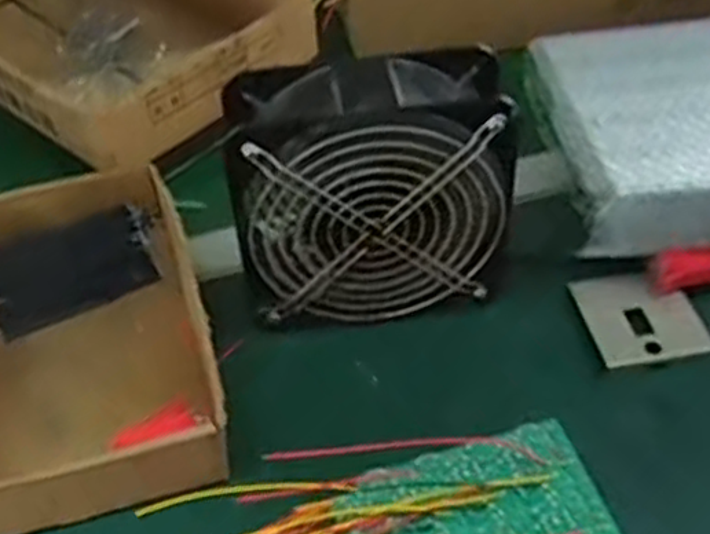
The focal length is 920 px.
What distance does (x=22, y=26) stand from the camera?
83.6 centimetres

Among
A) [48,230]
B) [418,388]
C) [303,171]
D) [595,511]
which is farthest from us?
[48,230]

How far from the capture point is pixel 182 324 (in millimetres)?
556

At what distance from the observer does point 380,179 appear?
0.479 metres

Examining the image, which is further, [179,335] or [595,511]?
[179,335]

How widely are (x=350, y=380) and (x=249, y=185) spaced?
133 mm

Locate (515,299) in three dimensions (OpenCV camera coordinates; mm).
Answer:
(96, 19, 555)

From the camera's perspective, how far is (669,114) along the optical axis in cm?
60.5

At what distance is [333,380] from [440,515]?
0.144m

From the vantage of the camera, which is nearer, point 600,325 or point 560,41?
point 600,325

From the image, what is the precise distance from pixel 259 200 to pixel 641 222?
8.57 inches

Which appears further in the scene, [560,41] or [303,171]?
[560,41]

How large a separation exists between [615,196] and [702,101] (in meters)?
0.133

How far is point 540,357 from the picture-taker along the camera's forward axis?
0.525 metres

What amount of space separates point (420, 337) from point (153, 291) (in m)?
0.174

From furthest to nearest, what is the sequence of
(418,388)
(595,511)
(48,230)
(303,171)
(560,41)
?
(560,41) > (48,230) > (418,388) > (303,171) > (595,511)

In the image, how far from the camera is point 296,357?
539 millimetres

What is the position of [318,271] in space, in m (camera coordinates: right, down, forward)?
(-0.021, 0.003, 0.520)

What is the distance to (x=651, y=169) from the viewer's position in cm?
54.6

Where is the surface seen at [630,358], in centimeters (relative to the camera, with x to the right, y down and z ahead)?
(15.6, 5.2, 52.6)

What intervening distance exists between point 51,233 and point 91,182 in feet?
0.167

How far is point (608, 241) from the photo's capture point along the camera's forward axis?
0.542 meters

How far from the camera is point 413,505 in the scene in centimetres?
39.9
